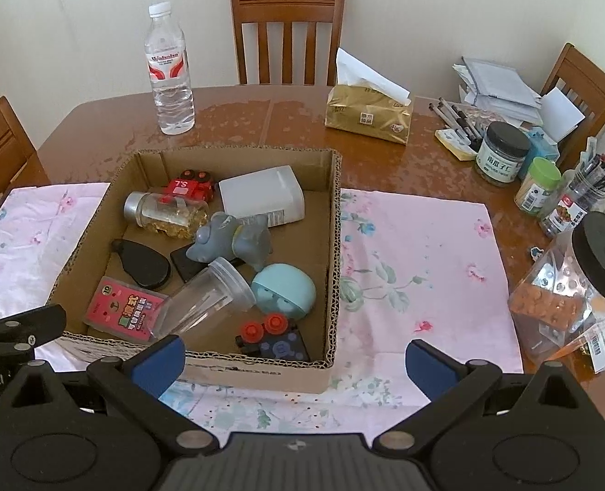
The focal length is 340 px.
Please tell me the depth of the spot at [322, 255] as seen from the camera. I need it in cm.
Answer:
Roughly 34.9 centimetres
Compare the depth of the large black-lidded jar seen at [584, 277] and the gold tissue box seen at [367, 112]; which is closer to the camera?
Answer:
The large black-lidded jar
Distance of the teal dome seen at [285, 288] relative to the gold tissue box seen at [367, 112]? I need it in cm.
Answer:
Roughly 31.7 centimetres
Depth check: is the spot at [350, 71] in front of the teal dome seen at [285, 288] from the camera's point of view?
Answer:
No
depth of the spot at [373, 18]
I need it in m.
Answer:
Roughly 1.003 metres
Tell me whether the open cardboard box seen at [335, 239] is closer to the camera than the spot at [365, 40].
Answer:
Yes
